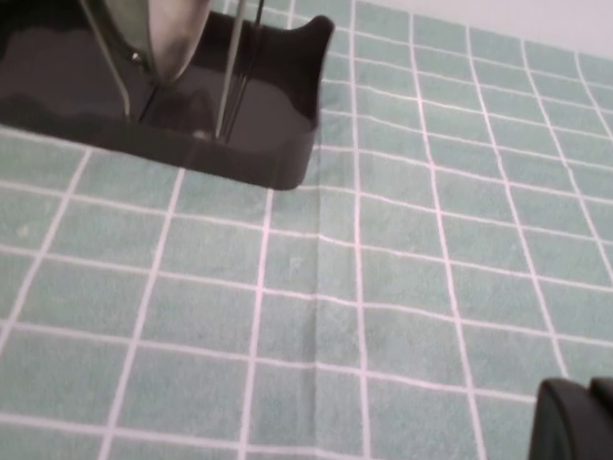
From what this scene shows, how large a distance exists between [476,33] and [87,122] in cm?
33.2

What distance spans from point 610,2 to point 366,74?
0.223 meters

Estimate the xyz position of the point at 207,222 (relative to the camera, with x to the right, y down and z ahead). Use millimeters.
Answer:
(-47, -4, 321)

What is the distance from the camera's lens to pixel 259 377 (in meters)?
0.264

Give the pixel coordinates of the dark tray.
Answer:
(136, 119)

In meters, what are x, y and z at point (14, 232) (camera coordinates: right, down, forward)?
(-0.124, 0.001, 0.292)

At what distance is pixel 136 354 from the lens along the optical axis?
0.260 m

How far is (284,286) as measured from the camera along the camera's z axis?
0.301m

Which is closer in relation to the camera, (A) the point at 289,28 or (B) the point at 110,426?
(B) the point at 110,426

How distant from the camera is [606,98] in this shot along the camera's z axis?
50.7 centimetres

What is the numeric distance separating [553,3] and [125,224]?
15.54 inches

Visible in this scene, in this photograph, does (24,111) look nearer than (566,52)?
Yes

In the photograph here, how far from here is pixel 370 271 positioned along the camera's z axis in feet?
1.051

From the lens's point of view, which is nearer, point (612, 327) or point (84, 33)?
point (612, 327)

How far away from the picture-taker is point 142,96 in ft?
1.263

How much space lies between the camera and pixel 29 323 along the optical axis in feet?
0.855

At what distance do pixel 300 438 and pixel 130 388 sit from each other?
6.6cm

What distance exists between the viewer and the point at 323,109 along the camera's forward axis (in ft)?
1.356
